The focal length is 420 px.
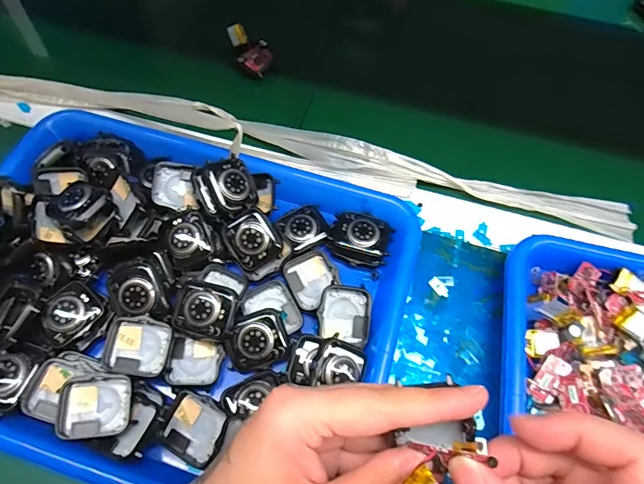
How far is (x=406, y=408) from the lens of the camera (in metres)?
0.174

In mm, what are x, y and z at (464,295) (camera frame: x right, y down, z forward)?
(112, 42, 335)

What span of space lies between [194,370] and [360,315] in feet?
0.410

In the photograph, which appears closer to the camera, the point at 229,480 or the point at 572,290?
the point at 229,480

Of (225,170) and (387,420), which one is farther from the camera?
(225,170)

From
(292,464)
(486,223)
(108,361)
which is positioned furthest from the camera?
(486,223)

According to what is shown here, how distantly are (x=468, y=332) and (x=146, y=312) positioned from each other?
23.7 cm

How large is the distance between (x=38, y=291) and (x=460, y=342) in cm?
31.0

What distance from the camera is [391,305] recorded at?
0.304 metres

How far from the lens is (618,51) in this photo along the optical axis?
0.897 metres

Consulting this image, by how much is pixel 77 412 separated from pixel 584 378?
1.055ft

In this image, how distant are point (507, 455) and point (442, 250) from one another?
189 mm

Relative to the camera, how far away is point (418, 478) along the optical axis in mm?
173

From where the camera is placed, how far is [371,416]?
6.83 inches

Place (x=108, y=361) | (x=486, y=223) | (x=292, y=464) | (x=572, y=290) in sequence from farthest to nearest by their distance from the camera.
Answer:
(x=486, y=223)
(x=572, y=290)
(x=108, y=361)
(x=292, y=464)

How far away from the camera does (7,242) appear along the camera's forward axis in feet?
0.951

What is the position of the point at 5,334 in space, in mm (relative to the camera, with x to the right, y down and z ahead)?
(-205, 60, 266)

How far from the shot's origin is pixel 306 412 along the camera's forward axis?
17.3 cm

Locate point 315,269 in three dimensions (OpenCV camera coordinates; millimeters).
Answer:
(-5, 22, 334)

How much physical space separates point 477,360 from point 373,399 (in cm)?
16.8

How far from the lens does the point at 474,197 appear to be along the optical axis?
377mm

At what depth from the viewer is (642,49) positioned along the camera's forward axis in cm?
88.7

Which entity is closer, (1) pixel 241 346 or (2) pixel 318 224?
(1) pixel 241 346
